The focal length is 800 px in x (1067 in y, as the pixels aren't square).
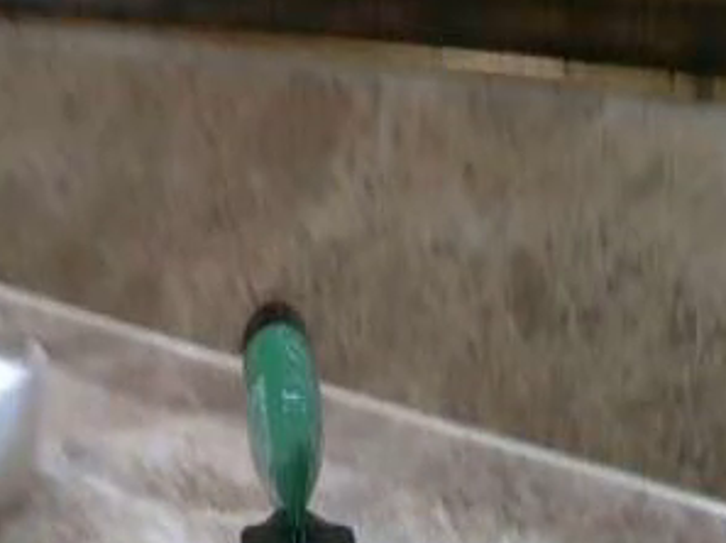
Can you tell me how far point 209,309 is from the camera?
42.0 centimetres

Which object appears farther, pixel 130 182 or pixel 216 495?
pixel 130 182

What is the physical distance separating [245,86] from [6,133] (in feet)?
0.54

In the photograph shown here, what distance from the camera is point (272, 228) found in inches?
15.61

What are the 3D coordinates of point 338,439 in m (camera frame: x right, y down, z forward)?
(-0.013, 0.059, 0.371)

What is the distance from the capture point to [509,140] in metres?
0.35

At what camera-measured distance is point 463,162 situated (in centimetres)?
35.7

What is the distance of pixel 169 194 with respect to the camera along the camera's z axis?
414 millimetres

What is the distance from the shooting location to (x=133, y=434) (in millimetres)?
364

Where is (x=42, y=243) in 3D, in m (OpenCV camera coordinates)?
(-0.192, -0.013, 0.454)

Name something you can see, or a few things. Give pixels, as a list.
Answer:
- green stick (282, 409)

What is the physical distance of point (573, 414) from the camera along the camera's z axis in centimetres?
36.3

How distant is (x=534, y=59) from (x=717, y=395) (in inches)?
4.95

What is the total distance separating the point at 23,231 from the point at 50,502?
183mm

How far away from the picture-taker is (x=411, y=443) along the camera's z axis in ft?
1.22

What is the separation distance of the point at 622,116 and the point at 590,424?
101 mm
